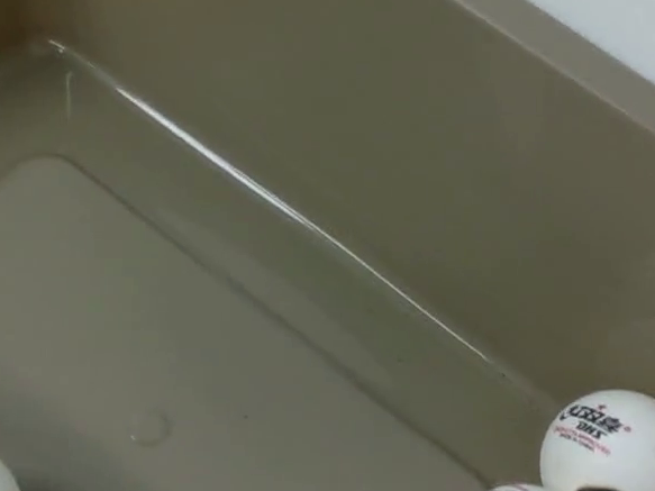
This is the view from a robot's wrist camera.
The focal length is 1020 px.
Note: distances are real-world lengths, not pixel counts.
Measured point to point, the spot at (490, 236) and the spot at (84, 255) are 114 mm apart.
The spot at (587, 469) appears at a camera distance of 247 mm.
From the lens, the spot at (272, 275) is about 299 mm away.
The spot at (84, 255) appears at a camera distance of 291 mm.
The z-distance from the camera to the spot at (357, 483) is 267 mm.
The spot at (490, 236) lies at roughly 279 mm from the camera.
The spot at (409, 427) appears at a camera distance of 279 mm.
